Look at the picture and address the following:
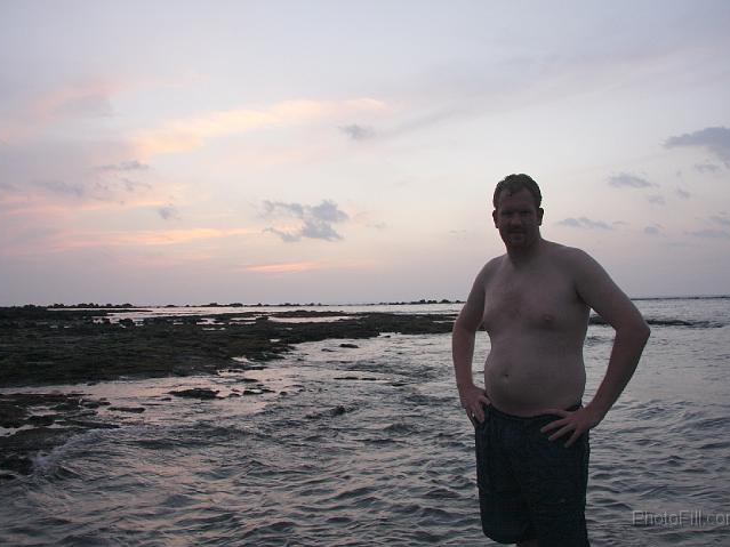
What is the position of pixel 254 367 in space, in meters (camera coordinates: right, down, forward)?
(-3.62, 3.06, 18.96)

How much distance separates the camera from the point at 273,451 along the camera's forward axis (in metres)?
8.42

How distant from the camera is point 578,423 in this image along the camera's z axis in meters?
3.30

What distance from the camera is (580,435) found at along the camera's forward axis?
3322 mm

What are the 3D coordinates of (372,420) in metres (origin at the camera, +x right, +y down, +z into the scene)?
(0.15, 2.74, 10.88)

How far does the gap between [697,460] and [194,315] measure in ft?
207

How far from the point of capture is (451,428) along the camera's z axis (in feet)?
33.6

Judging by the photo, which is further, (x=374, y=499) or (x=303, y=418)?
(x=303, y=418)

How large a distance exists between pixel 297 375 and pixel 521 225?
14435 mm

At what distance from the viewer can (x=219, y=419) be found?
1039 centimetres

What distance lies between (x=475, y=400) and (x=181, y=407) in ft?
29.2

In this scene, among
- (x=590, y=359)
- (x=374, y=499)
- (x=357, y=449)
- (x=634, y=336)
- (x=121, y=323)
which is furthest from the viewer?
(x=121, y=323)

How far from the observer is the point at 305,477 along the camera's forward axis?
7285mm

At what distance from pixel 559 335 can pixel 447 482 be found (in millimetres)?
4302

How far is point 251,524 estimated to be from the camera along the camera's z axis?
18.6ft

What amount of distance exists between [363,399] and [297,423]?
3110 mm

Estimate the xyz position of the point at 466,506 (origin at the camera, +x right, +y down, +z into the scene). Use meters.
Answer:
(1.10, 2.53, 6.38)

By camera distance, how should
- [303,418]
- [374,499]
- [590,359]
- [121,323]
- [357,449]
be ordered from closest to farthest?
1. [374,499]
2. [357,449]
3. [303,418]
4. [590,359]
5. [121,323]

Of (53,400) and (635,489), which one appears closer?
(635,489)

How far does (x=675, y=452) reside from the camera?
8.72 meters

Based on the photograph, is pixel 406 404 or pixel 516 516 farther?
pixel 406 404

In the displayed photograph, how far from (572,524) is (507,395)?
787mm

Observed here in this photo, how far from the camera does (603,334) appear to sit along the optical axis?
41150mm
